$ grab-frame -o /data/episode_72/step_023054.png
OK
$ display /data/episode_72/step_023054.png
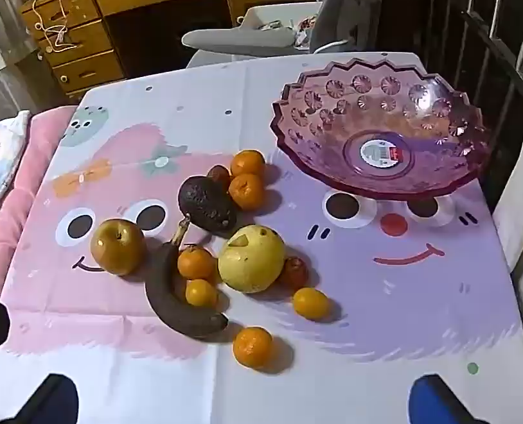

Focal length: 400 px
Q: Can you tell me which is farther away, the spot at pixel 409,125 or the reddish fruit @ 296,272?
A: The spot at pixel 409,125.
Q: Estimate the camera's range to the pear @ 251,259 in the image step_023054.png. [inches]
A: 14.7 inches.
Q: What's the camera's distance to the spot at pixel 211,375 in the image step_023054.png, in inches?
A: 14.3 inches.
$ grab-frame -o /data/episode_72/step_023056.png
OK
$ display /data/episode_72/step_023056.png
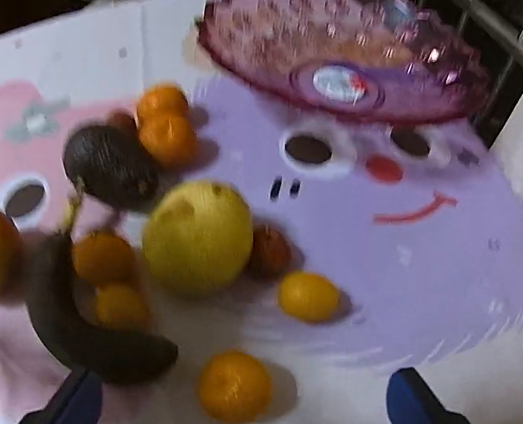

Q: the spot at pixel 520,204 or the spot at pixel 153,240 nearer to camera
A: The spot at pixel 153,240.
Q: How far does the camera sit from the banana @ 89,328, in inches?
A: 8.1 inches.
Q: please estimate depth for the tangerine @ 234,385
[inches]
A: 7.3 inches.
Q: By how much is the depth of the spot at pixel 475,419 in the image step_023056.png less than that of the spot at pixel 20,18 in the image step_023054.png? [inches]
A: 44.8 inches.
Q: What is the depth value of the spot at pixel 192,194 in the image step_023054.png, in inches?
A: 17.3 inches.
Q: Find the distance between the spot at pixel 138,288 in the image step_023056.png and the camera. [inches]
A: 9.8 inches.
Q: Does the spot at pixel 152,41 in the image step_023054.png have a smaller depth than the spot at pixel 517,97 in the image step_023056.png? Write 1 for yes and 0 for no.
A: 0
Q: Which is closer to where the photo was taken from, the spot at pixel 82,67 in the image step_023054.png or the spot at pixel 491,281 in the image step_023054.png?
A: The spot at pixel 491,281 in the image step_023054.png.
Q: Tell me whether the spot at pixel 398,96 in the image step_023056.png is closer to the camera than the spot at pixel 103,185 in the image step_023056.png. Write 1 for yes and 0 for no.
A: 0
